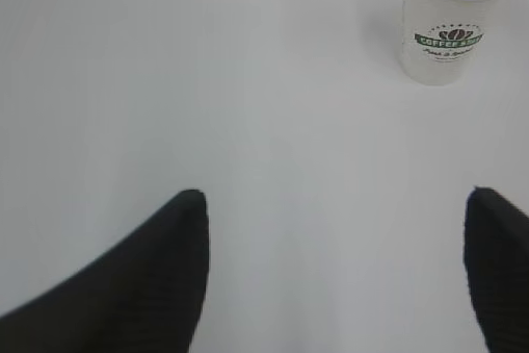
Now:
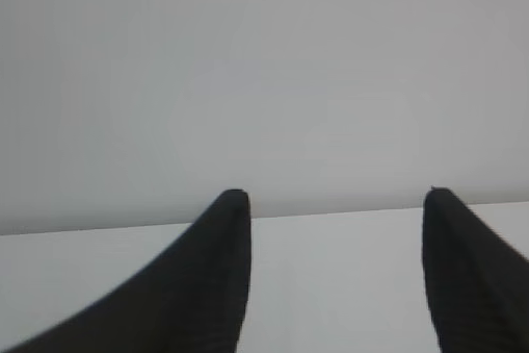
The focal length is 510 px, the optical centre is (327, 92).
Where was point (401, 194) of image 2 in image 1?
out of view
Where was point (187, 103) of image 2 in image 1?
out of view
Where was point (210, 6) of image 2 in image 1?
out of view
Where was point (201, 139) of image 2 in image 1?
out of view
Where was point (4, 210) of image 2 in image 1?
out of view
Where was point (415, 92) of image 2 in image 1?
out of view
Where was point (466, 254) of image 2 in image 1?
on the gripper
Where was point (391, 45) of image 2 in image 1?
out of view
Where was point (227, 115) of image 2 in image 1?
out of view
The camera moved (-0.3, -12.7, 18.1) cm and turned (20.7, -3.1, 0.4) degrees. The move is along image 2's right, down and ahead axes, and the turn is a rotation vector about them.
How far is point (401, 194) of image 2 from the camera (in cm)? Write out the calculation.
Match in image 1: out of view, so can't triangulate
Estimated depth ≈ 51.0 cm
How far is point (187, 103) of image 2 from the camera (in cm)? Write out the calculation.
Match in image 1: out of view, so can't triangulate
Estimated depth ≈ 44.7 cm
